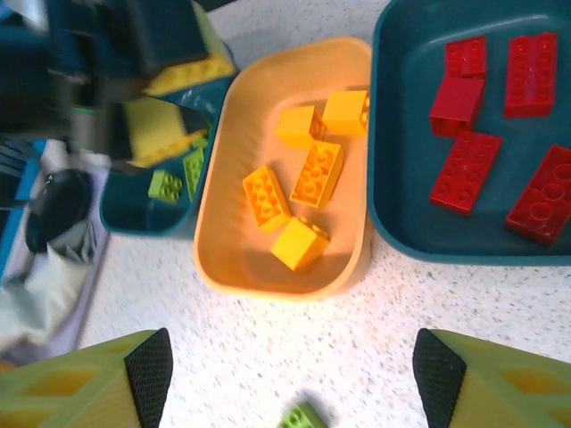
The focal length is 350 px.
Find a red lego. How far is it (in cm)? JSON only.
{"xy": [468, 164], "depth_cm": 27.2}
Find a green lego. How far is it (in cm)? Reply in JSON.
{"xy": [165, 186], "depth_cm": 43.4}
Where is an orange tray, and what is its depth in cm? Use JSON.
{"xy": [236, 263], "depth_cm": 36.2}
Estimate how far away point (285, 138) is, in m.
0.364
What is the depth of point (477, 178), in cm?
26.4
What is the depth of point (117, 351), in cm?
7.6
